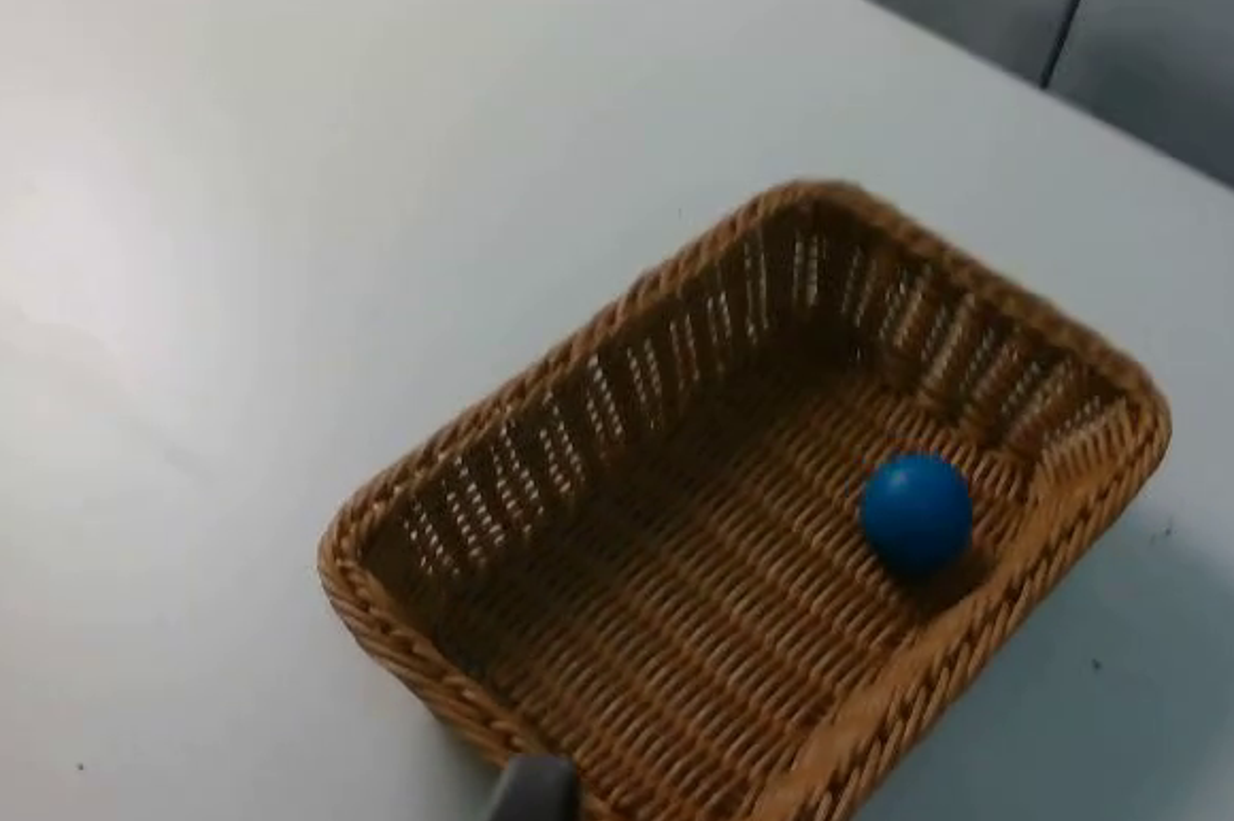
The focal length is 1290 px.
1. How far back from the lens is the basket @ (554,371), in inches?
19.6
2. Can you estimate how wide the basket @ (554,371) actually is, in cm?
19.8
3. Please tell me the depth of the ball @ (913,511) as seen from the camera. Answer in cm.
48.8
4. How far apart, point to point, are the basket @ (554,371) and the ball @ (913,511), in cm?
14.6
